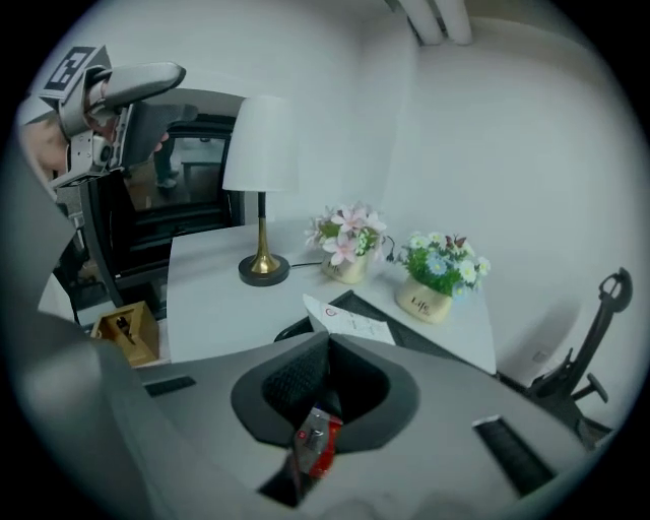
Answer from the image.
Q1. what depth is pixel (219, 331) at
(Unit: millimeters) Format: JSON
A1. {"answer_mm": 206}

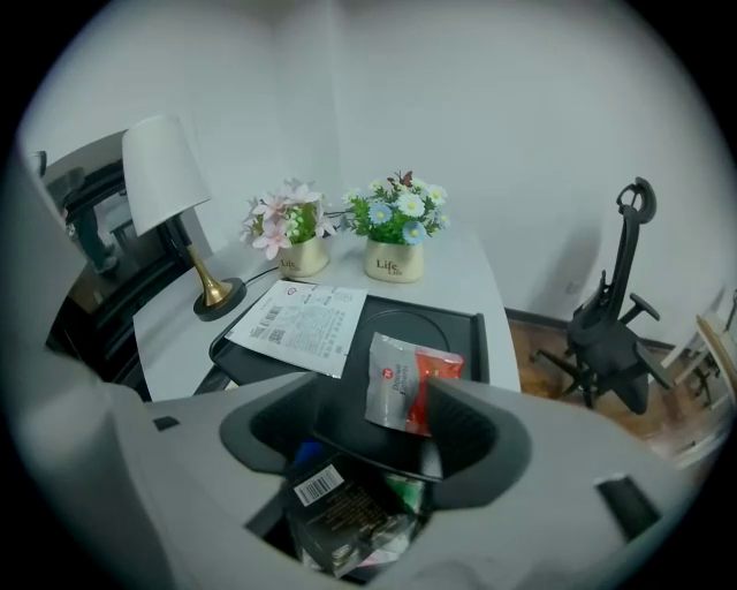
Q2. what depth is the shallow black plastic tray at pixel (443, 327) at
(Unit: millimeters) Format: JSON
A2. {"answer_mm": 150}

